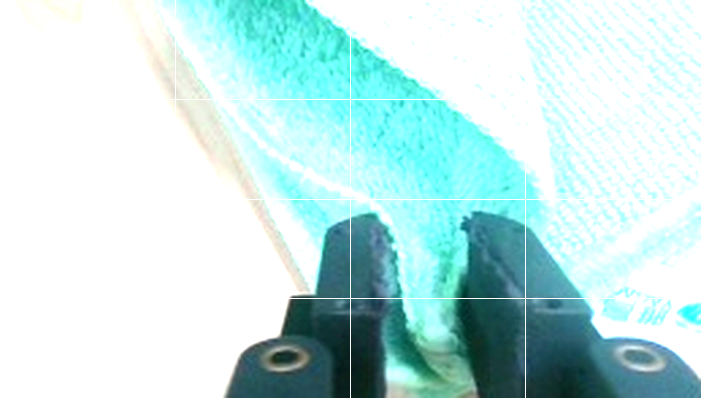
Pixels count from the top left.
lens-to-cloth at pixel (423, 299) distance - 90mm
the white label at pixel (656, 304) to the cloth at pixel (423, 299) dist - 40mm
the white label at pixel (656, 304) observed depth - 94mm
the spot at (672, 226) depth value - 87mm
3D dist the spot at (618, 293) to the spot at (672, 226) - 14mm
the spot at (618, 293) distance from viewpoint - 92mm
